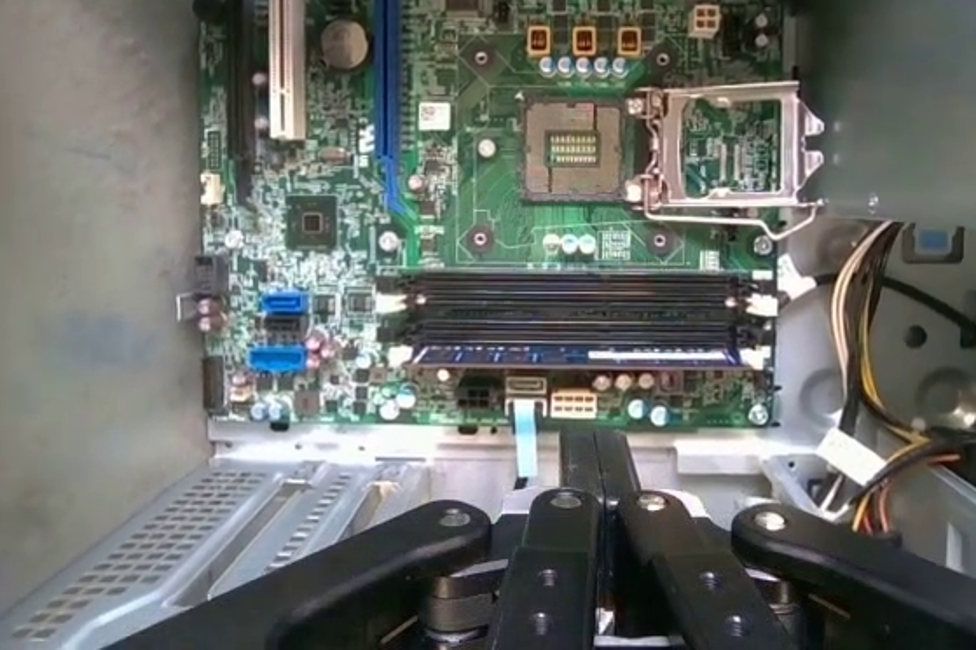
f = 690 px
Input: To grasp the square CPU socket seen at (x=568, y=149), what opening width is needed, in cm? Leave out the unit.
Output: 4.1
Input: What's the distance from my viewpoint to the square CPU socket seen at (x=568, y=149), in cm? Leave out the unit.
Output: 28.9
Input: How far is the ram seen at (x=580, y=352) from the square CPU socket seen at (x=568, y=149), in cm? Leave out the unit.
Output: 8.4
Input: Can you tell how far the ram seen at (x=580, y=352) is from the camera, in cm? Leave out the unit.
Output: 27.8
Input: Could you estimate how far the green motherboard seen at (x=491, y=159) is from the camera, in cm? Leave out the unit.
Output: 29.1
